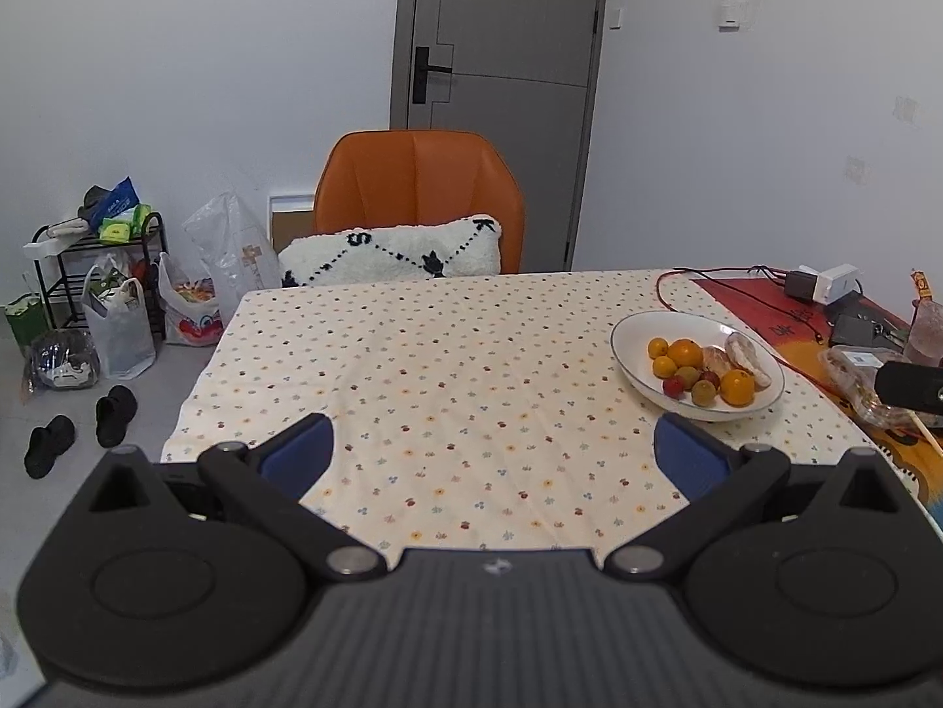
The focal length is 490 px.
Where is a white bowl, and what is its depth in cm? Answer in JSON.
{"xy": [633, 333], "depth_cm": 55.8}
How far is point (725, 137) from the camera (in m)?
1.295
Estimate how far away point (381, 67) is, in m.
1.739
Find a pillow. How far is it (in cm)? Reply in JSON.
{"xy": [397, 251], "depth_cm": 97.1}
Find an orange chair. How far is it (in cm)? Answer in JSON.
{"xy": [417, 191], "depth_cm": 110.0}
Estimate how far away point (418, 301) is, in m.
0.644
